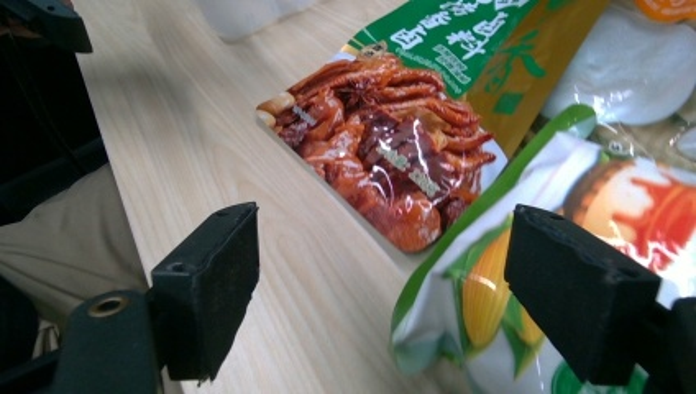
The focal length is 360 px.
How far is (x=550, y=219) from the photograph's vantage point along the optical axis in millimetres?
85

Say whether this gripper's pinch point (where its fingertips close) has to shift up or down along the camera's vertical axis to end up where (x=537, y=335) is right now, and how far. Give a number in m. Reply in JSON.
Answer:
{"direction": "down", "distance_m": 0.035}

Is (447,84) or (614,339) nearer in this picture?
(614,339)

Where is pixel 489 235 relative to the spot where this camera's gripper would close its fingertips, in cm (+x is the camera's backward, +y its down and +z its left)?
(-1.5, 0.7, -4.2)

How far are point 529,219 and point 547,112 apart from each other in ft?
0.42

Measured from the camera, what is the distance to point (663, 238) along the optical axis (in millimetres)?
105

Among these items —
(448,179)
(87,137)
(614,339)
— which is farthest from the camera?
(87,137)

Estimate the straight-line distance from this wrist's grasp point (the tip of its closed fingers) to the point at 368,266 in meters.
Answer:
0.07

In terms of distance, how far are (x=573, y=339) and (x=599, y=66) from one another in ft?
0.54

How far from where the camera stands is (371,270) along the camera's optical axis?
0.17 m

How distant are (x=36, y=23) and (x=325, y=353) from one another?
0.21 m

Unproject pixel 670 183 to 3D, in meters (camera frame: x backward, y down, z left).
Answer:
(-0.115, -0.005, -0.105)

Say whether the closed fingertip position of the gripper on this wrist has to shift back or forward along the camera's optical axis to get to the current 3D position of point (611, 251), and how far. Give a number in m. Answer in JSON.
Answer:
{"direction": "back", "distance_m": 0.043}

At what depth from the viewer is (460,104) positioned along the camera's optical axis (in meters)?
0.21

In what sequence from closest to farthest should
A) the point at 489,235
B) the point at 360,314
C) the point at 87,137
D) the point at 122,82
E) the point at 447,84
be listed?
1. the point at 489,235
2. the point at 360,314
3. the point at 447,84
4. the point at 122,82
5. the point at 87,137

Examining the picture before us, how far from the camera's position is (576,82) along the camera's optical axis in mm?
180

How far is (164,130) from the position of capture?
26.8cm

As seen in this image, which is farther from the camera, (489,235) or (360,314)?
(360,314)

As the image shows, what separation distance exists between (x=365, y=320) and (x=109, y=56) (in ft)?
1.22

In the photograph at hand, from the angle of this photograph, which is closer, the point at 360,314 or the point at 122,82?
the point at 360,314

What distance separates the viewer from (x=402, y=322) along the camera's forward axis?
4.97 inches

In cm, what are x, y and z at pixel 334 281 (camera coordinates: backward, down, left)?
(-17.3, 4.1, 0.7)

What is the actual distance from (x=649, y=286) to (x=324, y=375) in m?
0.12

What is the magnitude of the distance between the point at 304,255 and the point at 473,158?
0.10m

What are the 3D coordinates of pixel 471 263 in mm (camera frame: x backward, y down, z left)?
(-122, 23, -42)

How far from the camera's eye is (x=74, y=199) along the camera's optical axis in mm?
359

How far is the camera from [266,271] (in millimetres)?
182
